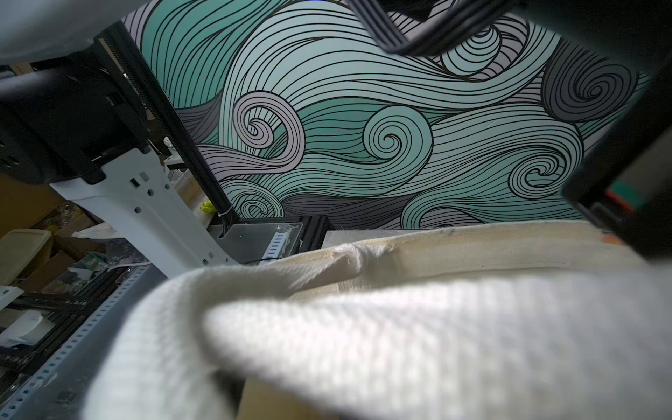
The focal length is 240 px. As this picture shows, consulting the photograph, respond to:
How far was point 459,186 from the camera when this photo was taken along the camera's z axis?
523 mm

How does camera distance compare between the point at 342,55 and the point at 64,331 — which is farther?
the point at 64,331

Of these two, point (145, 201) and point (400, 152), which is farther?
point (400, 152)

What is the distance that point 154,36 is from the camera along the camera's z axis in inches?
17.71

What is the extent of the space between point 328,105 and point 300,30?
0.123 metres

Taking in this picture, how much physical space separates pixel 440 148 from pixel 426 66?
14.9 cm

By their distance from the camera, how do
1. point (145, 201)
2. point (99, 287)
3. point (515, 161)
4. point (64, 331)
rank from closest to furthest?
point (145, 201)
point (515, 161)
point (64, 331)
point (99, 287)

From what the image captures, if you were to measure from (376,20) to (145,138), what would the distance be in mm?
255

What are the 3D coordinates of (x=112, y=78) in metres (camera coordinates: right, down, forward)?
(-0.202, -0.104, 0.205)

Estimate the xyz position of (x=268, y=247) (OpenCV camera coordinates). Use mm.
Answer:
(-194, 98, 603)

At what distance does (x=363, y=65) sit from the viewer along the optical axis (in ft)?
1.367

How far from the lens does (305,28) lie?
39.9 centimetres

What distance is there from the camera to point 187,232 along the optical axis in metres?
0.265

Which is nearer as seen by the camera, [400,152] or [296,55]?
[296,55]

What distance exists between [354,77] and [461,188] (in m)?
0.315

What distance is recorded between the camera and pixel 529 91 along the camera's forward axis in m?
0.394

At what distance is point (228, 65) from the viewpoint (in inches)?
18.03

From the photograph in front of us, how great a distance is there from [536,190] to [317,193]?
481mm

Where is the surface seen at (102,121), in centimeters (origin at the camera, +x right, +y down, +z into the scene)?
(-20.3, -6.7, 19.8)

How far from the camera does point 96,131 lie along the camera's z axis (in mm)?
195

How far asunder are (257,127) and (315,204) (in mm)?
226

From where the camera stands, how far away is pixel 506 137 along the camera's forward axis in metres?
0.444

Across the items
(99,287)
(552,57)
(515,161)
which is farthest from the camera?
(99,287)
